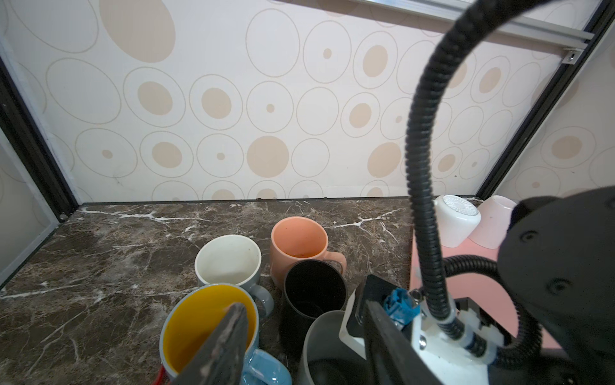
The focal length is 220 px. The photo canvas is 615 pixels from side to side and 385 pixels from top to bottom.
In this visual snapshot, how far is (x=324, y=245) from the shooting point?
0.342m

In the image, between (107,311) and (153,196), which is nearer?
(107,311)

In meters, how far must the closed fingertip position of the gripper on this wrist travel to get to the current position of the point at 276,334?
0.260

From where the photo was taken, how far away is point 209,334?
0.798 ft

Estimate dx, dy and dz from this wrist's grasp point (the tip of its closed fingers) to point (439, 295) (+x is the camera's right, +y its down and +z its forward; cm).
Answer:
(6.2, -0.7, 0.4)

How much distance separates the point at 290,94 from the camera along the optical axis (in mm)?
476

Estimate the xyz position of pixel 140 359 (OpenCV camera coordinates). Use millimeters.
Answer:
(-205, 195, 267)

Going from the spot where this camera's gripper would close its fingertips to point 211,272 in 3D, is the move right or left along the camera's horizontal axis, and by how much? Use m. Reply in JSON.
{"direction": "left", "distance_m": 0.126}

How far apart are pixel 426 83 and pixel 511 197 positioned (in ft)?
2.952

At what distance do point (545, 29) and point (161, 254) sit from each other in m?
0.927

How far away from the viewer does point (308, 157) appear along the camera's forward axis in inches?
22.34

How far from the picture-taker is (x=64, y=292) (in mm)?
317

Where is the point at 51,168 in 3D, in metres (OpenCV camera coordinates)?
(-0.503, -0.044, 0.426)

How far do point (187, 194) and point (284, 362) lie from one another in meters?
0.419

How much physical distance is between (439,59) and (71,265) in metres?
0.531

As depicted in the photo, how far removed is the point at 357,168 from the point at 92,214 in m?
0.623

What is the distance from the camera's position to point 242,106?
1.529 feet

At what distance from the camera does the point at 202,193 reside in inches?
21.49

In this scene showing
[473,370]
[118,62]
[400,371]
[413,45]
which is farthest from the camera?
[413,45]

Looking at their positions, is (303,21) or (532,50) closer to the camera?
(303,21)

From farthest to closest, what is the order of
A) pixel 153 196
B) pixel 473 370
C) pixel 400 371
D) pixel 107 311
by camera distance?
pixel 153 196, pixel 107 311, pixel 473 370, pixel 400 371

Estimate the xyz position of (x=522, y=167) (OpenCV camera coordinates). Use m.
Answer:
(0.685, -0.073, 0.675)

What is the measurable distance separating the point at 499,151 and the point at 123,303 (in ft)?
3.316

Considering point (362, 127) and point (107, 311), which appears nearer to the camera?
point (107, 311)

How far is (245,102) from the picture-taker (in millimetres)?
463

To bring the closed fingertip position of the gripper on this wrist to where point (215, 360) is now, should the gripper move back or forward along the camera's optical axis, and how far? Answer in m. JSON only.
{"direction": "back", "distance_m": 0.030}

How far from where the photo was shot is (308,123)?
52.0cm
